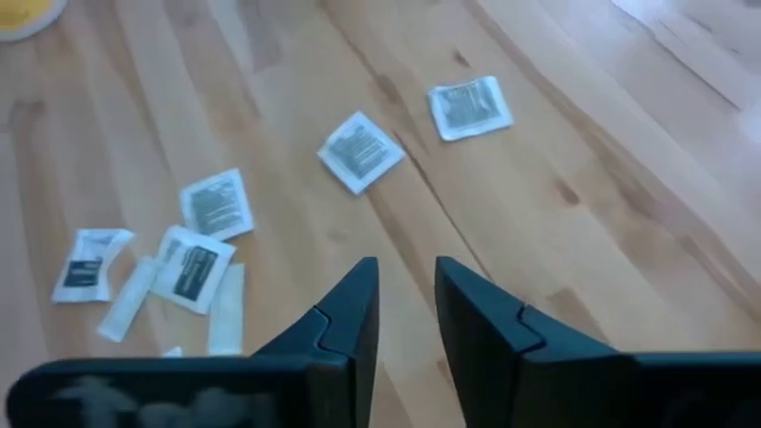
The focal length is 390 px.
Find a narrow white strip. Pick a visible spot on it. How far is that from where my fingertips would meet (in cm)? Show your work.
Where the fingertips would meet: pixel (416, 277), depth ≈ 10.9 cm
Narrow white strip: pixel (226, 315), depth ≈ 26.7 cm
Ahead = object depth − fingertip depth = 26.7 − 10.9 = 15.8 cm
Right of the fingertips ≈ -11.6 cm
Down from the fingertips ≈ 5.3 cm
Straight-line distance = √(ahead² + right² + down²) = √(15.8² + (-11.6)² + 5.3²) = 20.3 cm
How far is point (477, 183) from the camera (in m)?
0.28
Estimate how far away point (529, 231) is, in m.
0.27
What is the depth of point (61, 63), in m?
0.38
